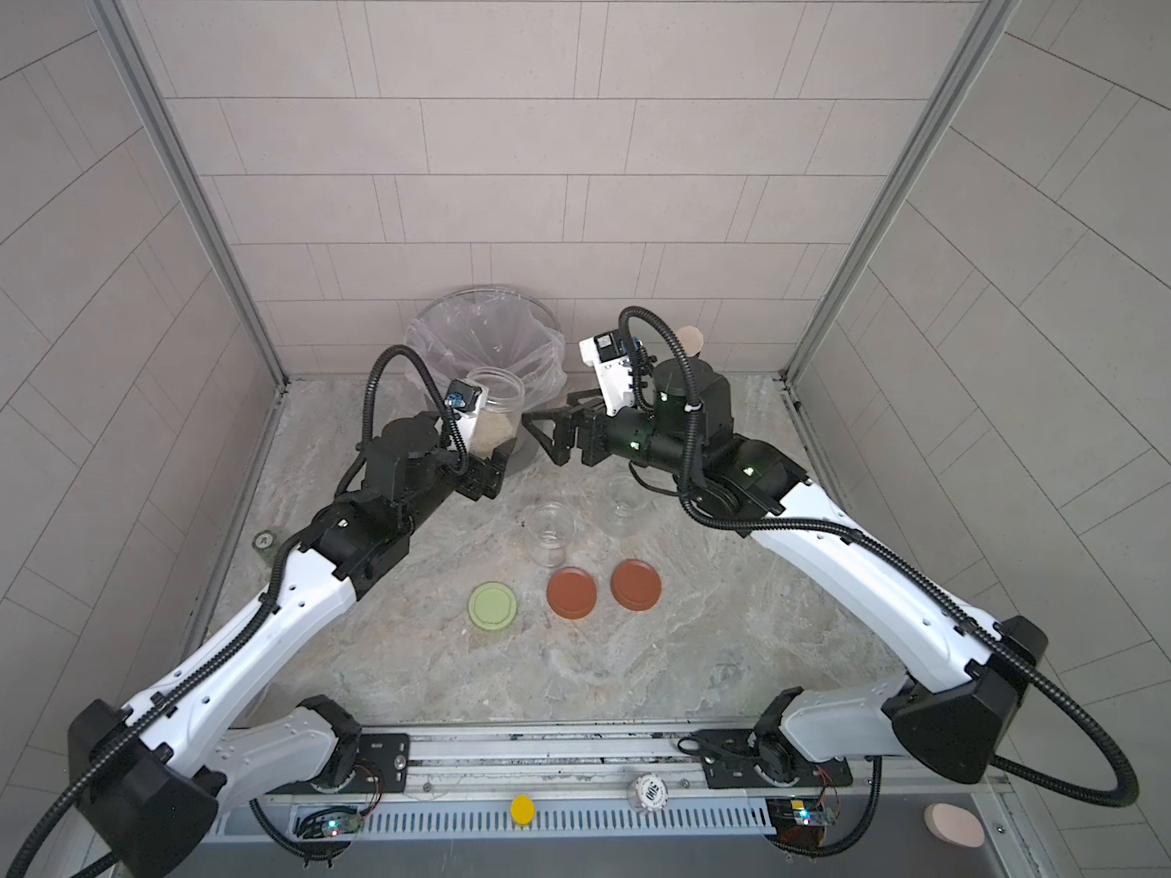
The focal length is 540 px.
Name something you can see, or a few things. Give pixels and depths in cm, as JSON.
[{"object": "green jar lid", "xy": [491, 606], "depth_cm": 87.8}, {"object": "red lidded rice jar", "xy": [551, 529], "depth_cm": 97.8}]
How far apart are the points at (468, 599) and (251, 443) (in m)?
0.604
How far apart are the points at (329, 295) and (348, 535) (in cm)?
72.5
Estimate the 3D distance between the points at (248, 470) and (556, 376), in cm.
68.7
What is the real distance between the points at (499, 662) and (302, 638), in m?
0.436
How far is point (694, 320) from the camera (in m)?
1.164
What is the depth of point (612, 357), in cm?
58.0
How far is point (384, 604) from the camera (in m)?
0.891
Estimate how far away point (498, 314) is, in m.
0.999
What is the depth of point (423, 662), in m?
0.831
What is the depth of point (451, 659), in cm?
83.6
